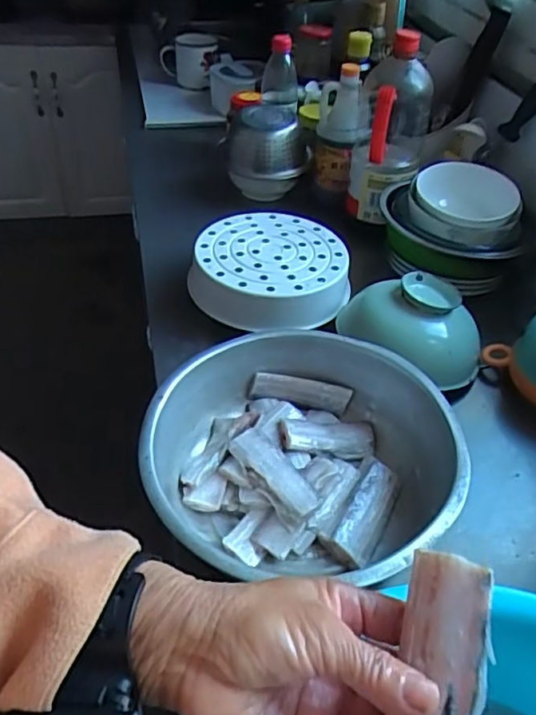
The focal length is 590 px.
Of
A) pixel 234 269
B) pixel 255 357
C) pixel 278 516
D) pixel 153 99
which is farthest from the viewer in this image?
pixel 153 99

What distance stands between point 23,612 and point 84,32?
1.982m

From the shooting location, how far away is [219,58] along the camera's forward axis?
4.271 feet

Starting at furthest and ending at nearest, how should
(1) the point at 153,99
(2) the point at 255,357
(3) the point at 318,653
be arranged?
(1) the point at 153,99 > (2) the point at 255,357 > (3) the point at 318,653

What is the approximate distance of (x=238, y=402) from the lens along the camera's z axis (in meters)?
0.630

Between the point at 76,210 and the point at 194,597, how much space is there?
208.6 cm

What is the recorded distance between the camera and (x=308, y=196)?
3.259 ft

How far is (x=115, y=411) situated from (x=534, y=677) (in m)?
2.027

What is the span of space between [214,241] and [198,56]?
761 millimetres

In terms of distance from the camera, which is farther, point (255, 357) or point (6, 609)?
point (255, 357)

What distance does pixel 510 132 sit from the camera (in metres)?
0.829

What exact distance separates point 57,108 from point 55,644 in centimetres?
199.8

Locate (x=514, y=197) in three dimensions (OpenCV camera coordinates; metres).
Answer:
(0.339, -0.220, 0.806)

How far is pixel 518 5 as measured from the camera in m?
0.836

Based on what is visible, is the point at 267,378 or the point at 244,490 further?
the point at 267,378

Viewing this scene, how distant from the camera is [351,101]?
89.5 cm

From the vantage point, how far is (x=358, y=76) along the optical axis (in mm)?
898

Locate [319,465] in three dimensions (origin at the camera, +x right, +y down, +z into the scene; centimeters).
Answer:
(4.9, 10.2, 56.0)

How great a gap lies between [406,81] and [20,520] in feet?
2.480

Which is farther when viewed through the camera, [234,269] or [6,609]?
[234,269]

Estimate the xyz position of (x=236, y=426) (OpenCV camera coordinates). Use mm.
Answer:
(-31, 68, 586)

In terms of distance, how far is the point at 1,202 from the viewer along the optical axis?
6.664ft

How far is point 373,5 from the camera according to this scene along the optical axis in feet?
3.382
